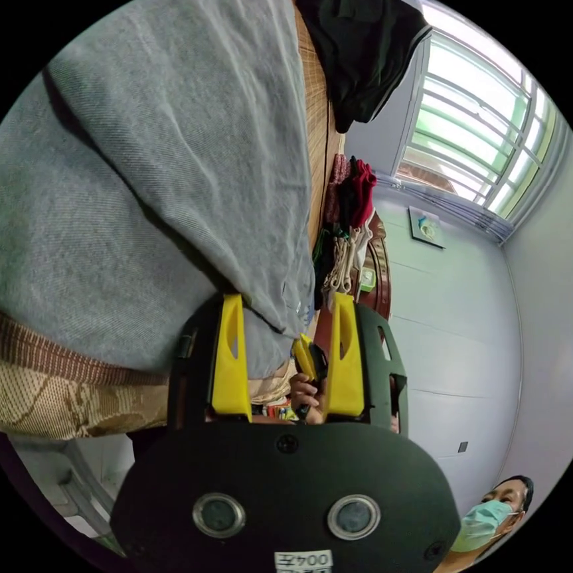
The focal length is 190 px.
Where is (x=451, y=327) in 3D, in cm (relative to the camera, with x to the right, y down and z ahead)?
(204.1, 47.6, 173.4)

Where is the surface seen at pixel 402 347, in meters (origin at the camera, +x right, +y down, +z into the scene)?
(1.237, 0.634, 1.700)

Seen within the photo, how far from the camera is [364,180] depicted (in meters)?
0.962

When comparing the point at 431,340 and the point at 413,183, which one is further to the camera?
the point at 413,183

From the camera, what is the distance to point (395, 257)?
2232 millimetres

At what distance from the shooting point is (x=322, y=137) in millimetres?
584

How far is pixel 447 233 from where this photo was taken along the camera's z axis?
2339 mm

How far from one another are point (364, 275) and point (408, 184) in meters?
2.004

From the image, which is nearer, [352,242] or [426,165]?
[352,242]

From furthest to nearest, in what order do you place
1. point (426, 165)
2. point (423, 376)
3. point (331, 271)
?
point (426, 165) → point (423, 376) → point (331, 271)

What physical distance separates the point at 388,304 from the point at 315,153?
172.7 centimetres

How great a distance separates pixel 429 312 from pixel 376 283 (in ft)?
2.649

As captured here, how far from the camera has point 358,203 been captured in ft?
3.498

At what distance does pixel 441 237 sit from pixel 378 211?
3.647 ft

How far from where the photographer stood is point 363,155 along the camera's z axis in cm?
228.5

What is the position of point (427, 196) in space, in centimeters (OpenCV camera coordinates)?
(235.3, -155.1, 242.1)

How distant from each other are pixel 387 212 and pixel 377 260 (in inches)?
43.75

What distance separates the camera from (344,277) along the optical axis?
1088mm

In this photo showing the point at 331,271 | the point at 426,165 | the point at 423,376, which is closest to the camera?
the point at 331,271

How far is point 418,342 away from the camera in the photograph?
1.725 metres

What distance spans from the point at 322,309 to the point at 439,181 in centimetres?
326.8

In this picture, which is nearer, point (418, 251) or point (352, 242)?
point (352, 242)

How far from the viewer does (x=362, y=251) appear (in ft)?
4.698
